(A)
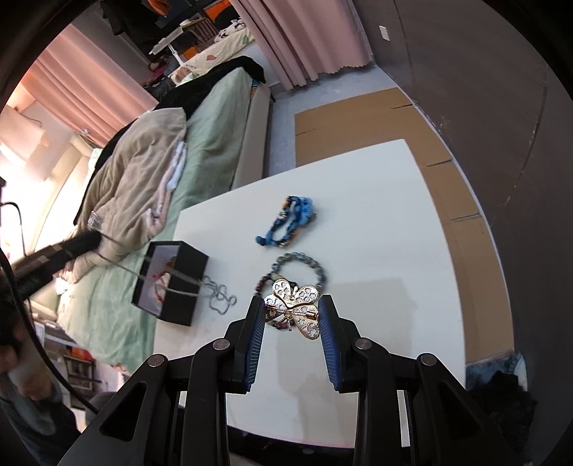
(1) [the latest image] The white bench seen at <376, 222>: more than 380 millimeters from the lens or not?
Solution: Nope
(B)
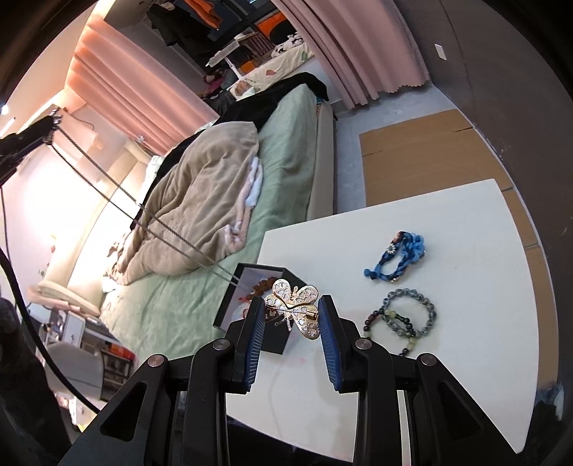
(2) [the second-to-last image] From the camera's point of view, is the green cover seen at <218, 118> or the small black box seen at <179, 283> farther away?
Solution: The green cover
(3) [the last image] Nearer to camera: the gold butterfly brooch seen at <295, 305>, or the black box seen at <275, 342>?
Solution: The gold butterfly brooch
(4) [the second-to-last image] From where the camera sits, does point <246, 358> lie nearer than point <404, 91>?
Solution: Yep
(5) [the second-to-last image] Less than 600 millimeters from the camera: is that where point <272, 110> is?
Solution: Nope
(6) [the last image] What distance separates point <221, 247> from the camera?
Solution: 508 millimeters
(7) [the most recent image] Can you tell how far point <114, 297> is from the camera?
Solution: 1173 millimeters
